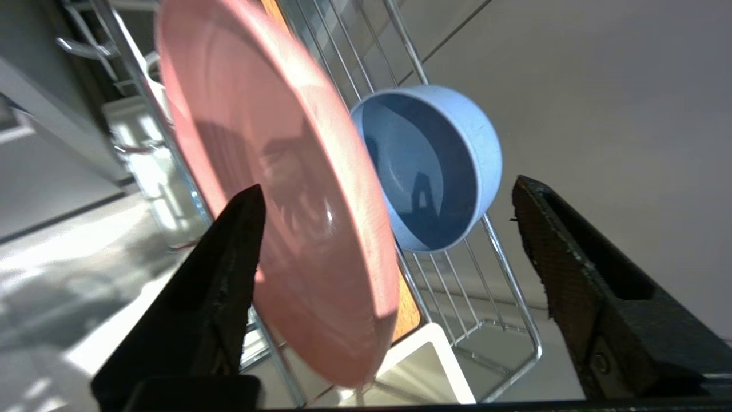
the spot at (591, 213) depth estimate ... 33.2cm
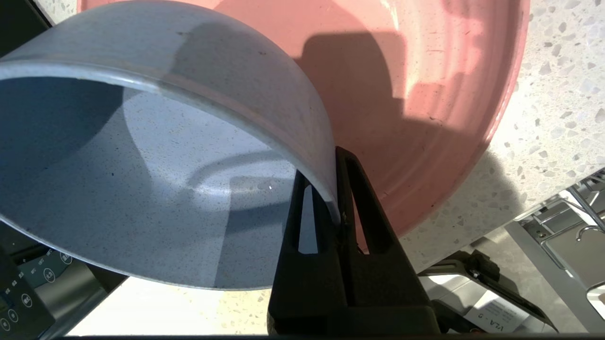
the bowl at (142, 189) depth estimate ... 17.2cm
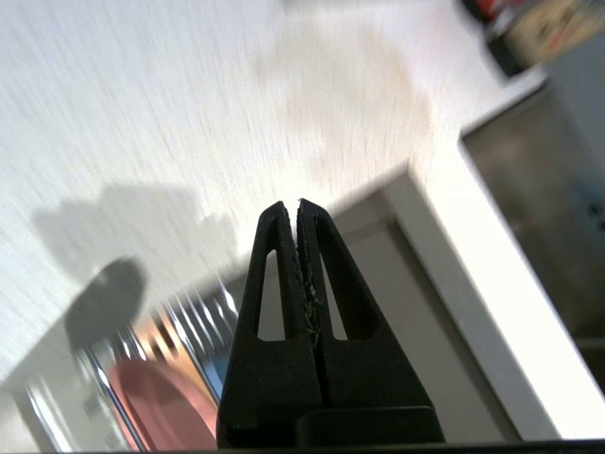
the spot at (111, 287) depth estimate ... 19.9cm
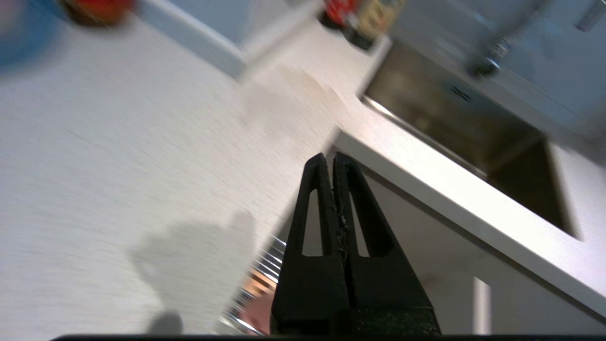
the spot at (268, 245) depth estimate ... 30.7cm
